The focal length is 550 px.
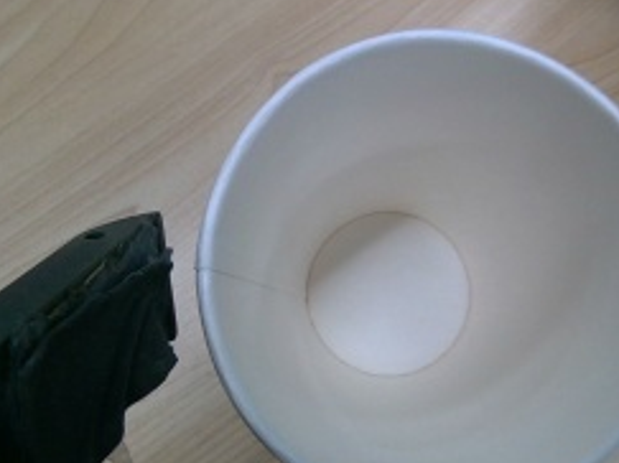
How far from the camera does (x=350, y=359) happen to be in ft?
0.651

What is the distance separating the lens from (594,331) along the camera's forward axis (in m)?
0.112

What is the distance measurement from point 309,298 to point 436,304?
4.7cm

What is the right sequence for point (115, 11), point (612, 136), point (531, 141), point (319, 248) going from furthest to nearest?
point (115, 11) > point (319, 248) > point (531, 141) > point (612, 136)

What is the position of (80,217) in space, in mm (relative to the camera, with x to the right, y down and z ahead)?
(-81, -5, 212)

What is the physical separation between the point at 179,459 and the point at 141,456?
1.3 cm

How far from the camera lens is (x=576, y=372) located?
111 millimetres

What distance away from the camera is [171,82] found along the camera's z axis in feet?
0.723

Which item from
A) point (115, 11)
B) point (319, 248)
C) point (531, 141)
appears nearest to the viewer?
point (531, 141)

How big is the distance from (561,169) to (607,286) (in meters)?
0.028

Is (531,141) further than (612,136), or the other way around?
(531,141)

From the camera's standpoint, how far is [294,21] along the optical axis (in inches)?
8.79

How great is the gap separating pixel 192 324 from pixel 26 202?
0.244 feet

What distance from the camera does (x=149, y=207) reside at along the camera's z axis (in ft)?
0.696

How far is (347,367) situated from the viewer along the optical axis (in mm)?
195

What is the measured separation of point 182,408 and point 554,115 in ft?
0.511

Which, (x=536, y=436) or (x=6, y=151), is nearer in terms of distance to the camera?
(x=536, y=436)

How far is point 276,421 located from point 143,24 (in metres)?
0.180

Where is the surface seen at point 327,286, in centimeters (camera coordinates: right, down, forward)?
(0.7, 2.0, 20.6)

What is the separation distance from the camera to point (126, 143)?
21.7cm

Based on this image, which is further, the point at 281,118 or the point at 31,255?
the point at 31,255

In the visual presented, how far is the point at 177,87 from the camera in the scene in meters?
0.220

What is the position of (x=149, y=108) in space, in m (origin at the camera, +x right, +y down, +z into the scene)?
(-0.060, -0.047, 0.219)
